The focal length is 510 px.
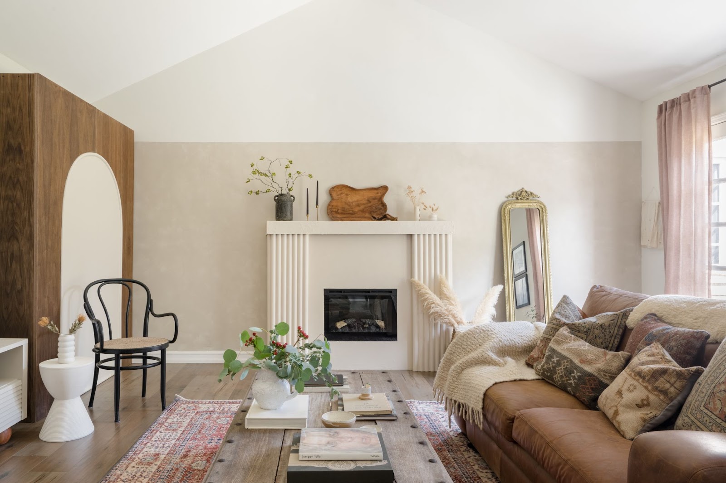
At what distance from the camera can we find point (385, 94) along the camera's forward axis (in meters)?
4.66

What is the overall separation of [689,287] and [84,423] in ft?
13.8

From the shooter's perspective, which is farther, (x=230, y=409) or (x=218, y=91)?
(x=218, y=91)

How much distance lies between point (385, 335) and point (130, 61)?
3187 millimetres

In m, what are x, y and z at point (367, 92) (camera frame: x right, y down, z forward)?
(0.04, -1.37, 4.66)

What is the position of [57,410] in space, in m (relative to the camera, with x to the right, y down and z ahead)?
(-1.70, 0.94, 2.82)

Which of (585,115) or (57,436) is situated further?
(585,115)

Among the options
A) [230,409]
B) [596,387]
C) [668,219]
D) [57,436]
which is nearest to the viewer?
[596,387]

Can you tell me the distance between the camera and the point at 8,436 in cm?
274

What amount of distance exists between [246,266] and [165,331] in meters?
0.94

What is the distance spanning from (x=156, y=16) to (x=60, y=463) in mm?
3153

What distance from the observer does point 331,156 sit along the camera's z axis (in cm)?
463

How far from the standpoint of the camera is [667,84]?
432 centimetres

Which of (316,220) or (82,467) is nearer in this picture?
(82,467)

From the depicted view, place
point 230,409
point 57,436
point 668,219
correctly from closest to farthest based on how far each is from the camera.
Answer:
1. point 57,436
2. point 230,409
3. point 668,219

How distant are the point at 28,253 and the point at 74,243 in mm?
485

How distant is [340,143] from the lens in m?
4.64

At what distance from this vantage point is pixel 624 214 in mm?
4703

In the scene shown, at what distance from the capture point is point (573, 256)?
185 inches

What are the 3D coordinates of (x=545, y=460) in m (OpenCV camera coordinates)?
(0.64, 0.77, 1.78)

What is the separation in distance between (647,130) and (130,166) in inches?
185

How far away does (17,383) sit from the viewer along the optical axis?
2908 mm

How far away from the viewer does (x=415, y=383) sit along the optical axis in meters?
3.98
